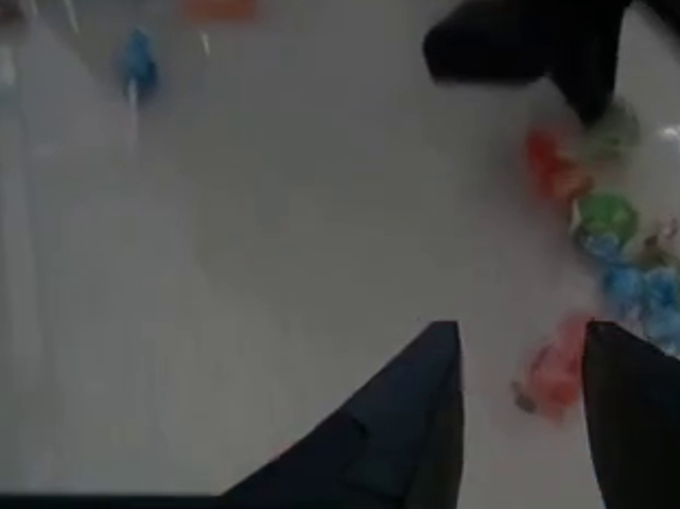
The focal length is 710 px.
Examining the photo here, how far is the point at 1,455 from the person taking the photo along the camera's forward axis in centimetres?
28.9

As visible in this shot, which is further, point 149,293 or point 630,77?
point 630,77

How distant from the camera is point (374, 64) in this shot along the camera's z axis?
1.410ft

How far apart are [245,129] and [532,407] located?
0.212m

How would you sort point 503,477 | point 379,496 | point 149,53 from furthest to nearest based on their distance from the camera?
point 149,53
point 503,477
point 379,496

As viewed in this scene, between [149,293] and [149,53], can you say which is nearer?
[149,293]

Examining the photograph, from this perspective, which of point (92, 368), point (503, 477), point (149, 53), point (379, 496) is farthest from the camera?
point (149, 53)

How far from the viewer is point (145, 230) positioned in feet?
1.160

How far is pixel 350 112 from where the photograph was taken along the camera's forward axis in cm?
40.3

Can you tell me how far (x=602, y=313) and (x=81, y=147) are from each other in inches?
10.77

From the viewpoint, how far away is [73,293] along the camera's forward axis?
0.333m

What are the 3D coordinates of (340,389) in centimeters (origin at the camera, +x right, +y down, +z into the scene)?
(0.1, 5.6, 30.0)

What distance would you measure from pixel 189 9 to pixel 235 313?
9.08 inches

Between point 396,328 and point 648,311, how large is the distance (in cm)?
11.4

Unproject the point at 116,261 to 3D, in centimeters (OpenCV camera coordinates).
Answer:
(-9.9, 0.3, 34.3)

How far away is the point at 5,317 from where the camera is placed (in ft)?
1.069

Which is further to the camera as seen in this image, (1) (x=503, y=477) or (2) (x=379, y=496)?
(1) (x=503, y=477)

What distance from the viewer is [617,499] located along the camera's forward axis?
8.5 cm

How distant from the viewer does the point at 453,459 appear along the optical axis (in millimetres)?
89

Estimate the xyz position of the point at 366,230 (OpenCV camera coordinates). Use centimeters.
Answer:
(1.4, -1.2, 35.1)

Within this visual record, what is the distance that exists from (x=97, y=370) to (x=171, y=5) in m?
0.255

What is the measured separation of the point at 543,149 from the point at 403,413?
334 mm

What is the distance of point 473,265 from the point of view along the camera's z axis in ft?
1.109
